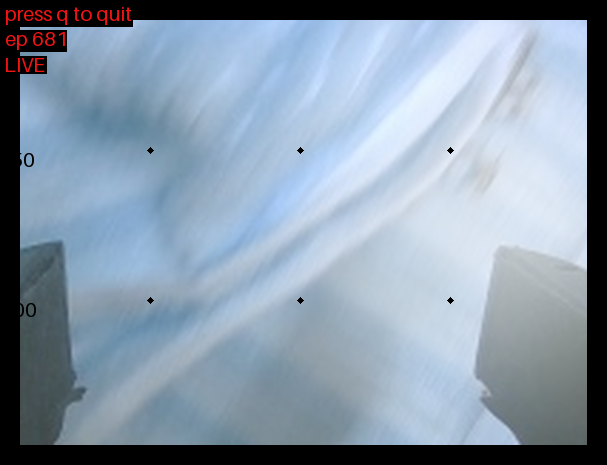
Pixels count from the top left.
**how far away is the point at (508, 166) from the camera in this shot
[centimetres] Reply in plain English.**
The estimated depth of the point at (508, 166) from the camera is 15.1 cm.

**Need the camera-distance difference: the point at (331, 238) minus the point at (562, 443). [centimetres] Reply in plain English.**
The front-to-back separation from the point at (562, 443) back to the point at (331, 238) is 6.0 cm.

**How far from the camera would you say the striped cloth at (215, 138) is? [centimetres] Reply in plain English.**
The distance between the camera and the striped cloth at (215, 138) comes out to 14.3 cm.

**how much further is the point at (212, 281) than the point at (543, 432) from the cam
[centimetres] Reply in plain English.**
Behind the point at (543, 432), at a greater camera distance, sits the point at (212, 281), by 5.1 cm.

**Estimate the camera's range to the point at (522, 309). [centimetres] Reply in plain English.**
Along the camera's viewing axis, the point at (522, 309) is 9.5 cm out.

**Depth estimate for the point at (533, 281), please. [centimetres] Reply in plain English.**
The distance between the camera and the point at (533, 281) comes out to 9.3 cm.

